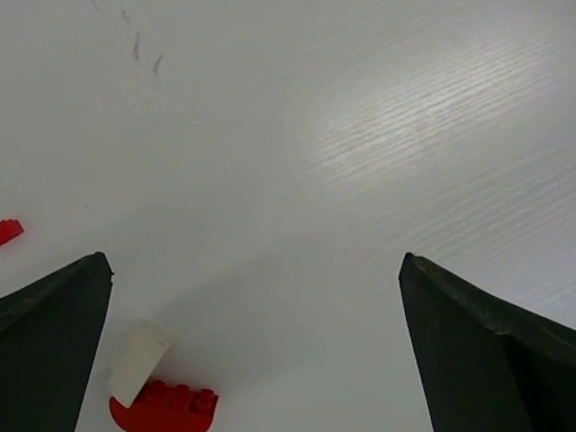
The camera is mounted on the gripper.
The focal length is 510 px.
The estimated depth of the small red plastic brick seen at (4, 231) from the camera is 31.4cm.
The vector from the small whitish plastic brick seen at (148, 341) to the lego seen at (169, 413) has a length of 4.3cm.
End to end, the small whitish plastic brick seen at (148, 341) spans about 5.0cm.
